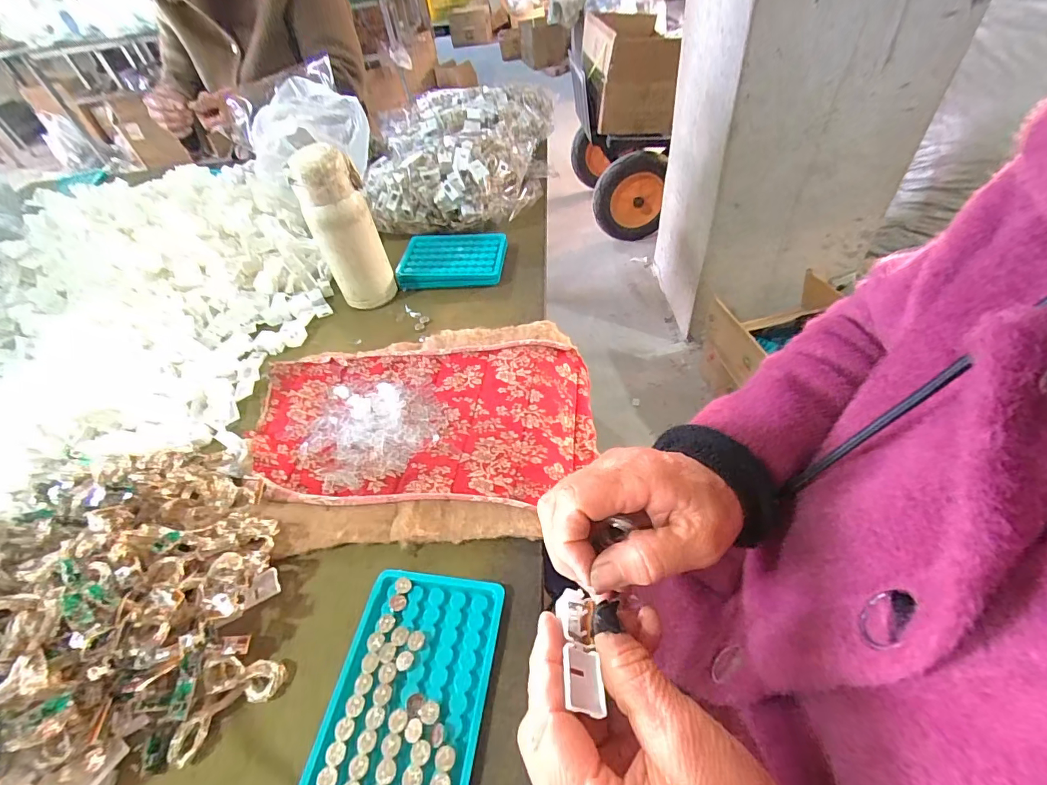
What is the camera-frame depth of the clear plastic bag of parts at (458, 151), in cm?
72.9
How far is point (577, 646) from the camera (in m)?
0.210
